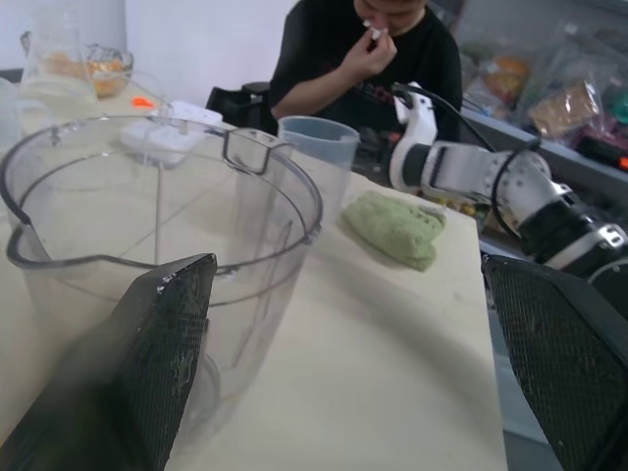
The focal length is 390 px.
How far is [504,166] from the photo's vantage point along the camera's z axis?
1.161 feet

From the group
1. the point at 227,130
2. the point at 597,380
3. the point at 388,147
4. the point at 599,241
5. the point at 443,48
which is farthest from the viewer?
the point at 443,48

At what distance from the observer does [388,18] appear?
0.78 meters

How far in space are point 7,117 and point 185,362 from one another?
41.9 centimetres

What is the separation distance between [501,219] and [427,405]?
185mm

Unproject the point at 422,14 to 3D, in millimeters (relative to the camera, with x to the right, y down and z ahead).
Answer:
(232, -482, 819)

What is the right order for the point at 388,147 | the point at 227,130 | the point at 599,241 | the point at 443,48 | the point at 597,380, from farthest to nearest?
the point at 443,48 > the point at 388,147 > the point at 599,241 > the point at 227,130 > the point at 597,380

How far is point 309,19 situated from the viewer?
847 millimetres

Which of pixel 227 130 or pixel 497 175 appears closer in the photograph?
pixel 227 130

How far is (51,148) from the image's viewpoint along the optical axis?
0.16 meters

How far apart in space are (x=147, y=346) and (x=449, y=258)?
1.696ft

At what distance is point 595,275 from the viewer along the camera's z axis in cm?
29.2

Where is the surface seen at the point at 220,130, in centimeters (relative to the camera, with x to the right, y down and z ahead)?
(-5.3, -6.1, 21.9)

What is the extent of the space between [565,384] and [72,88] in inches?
25.03

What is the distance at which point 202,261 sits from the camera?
3.62 inches

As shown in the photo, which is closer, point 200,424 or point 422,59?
point 200,424

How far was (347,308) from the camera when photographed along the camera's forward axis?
390 mm

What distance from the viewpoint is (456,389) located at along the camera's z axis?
341mm

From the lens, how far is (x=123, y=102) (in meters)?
0.66

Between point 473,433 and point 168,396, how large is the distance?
1.021 feet

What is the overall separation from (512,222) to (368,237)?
18.4cm

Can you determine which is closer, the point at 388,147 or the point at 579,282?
the point at 579,282

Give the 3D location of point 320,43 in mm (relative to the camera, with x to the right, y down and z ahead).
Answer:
(14, -434, 853)
